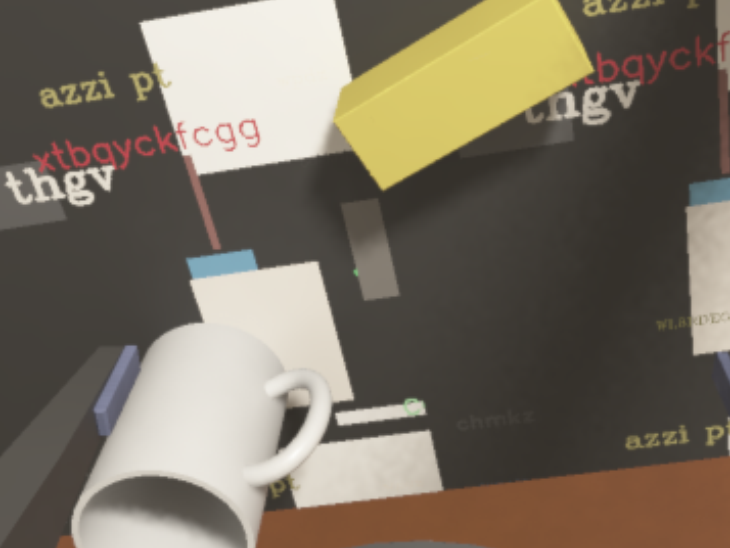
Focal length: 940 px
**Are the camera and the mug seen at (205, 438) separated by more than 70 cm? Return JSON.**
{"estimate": false}

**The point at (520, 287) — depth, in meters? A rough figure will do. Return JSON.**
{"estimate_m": 0.45}

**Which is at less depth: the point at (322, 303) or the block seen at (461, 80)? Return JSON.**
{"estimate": "block seen at (461, 80)"}

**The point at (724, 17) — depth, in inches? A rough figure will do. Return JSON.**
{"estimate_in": 15}

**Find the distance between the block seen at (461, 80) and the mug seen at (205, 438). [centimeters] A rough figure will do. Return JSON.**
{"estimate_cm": 19}

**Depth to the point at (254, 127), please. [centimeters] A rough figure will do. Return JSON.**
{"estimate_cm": 42}

